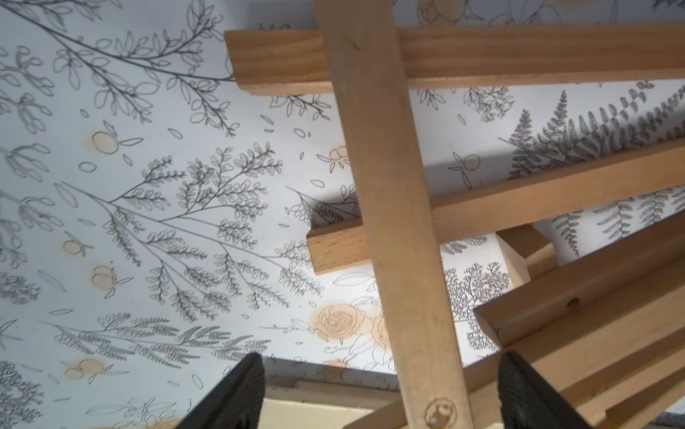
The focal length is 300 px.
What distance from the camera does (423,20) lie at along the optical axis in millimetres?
113

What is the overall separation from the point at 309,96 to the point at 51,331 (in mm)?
181

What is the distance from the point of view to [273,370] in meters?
0.205

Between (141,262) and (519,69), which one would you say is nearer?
(519,69)

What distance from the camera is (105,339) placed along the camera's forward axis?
0.612ft

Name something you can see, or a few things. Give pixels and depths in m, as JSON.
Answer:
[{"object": "burnt stamp", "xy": [441, 416], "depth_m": 0.093}]

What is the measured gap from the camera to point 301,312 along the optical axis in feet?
0.599

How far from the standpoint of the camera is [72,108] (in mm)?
129

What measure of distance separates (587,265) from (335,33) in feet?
0.490

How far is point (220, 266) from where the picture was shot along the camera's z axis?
0.166 metres

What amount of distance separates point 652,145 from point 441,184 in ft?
0.350

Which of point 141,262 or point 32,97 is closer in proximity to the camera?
point 32,97

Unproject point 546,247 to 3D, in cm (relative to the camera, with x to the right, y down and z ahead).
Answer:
(9.8, 1.5, 13.5)

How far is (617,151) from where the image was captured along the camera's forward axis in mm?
140

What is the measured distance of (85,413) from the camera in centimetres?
21.4

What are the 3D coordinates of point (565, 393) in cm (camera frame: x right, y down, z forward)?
(12.5, 9.3, 16.0)

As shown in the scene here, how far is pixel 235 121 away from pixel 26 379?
0.191m

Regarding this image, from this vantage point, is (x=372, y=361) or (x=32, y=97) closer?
(x=32, y=97)
